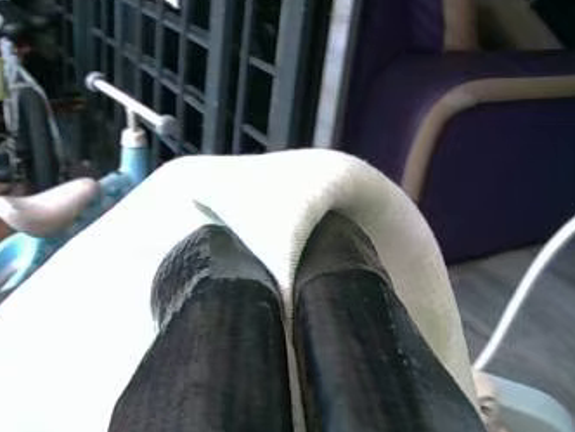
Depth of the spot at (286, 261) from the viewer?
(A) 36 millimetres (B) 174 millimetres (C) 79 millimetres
C
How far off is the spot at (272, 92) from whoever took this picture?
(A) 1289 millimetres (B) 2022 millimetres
A
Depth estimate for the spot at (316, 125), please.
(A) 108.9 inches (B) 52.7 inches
B
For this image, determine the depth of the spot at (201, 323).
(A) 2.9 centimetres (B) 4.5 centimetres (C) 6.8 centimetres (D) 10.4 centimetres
C
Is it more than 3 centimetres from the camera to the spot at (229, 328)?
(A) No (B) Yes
B
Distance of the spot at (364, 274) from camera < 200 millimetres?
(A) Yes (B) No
A
